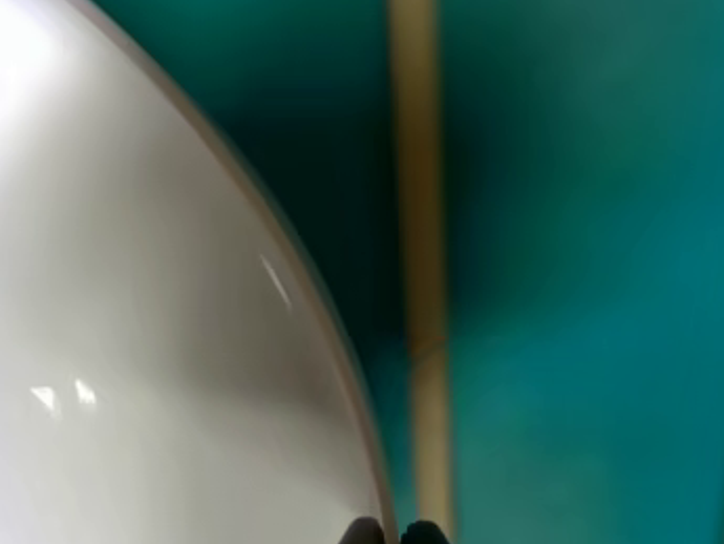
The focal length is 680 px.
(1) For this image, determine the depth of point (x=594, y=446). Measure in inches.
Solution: approximately 4.5 in
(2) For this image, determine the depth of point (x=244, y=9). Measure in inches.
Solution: approximately 4.1 in
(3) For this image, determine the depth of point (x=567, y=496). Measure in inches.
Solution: approximately 4.6 in
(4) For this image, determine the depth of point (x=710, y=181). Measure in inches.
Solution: approximately 4.0 in
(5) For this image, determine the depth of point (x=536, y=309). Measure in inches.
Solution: approximately 4.3 in
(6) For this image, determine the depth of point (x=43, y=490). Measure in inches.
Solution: approximately 5.1 in
